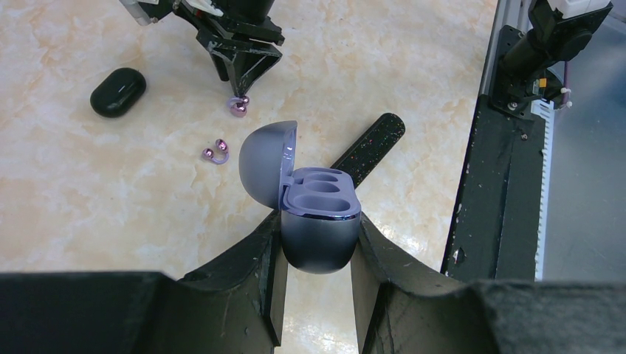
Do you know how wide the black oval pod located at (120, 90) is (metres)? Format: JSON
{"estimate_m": 0.041}
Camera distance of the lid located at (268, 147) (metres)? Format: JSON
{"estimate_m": 0.104}
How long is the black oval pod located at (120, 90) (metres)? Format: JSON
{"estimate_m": 0.065}
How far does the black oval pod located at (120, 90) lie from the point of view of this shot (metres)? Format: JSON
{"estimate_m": 0.354}
